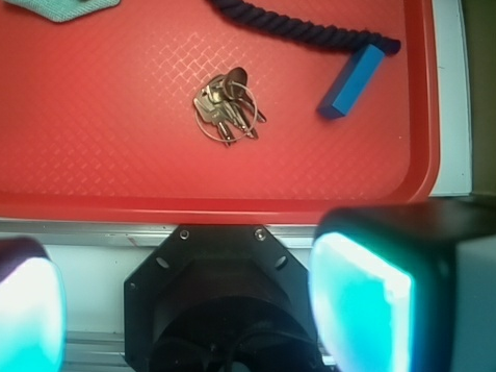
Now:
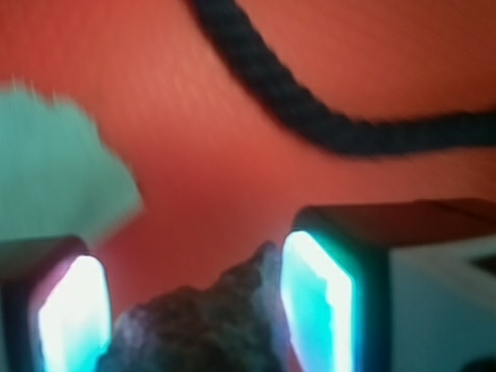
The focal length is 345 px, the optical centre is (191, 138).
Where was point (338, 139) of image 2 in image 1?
[225, 2]
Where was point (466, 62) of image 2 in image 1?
[312, 3]
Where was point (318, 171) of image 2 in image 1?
[214, 24]
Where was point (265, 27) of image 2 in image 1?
out of view
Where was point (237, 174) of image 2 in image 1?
[173, 10]
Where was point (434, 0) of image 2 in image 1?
out of view
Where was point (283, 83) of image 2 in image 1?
out of view
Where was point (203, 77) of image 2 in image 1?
out of view
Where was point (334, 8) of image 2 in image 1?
out of view
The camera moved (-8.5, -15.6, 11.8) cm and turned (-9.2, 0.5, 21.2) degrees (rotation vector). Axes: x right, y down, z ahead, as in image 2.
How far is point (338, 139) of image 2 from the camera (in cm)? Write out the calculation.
Same point in image 1: (225, 2)
Lens distortion: small
Without the rotation = (225, 2) rotated by (9.2, -0.5, -21.2) degrees = (158, -69)
Parallax in y = -69 - 139 = -208 px
Pixels from centre = -69 - 138 = -207 px
Depth = (focal length * move down - pixels from centre * move ahead) / parallax = (345 * (-15.6) - (-207) * 11.8) / (-208) = (-5382 - (-2442.6)) / (-208) = -2939.4 / (-208) = 14.1 cm
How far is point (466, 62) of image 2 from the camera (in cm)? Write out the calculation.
Same point in image 1: (312, 3)
Lens distortion: too large to triangulate
Estimated depth ~ 15.3 cm
